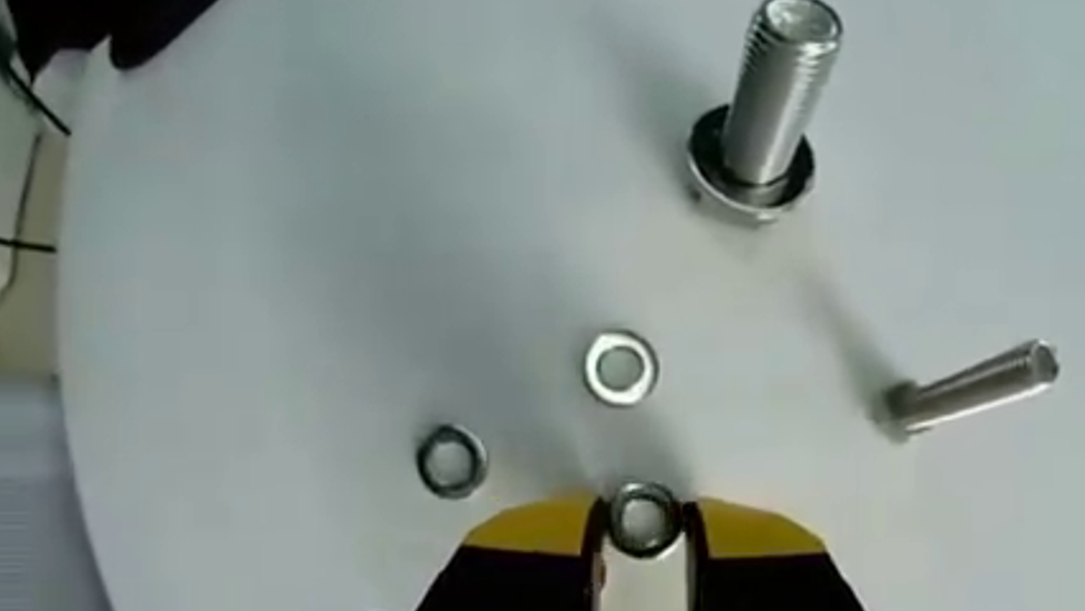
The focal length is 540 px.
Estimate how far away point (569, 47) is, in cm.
18.0
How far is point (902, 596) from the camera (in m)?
0.111
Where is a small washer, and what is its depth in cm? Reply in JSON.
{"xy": [615, 339], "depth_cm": 13.9}
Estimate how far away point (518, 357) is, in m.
0.137
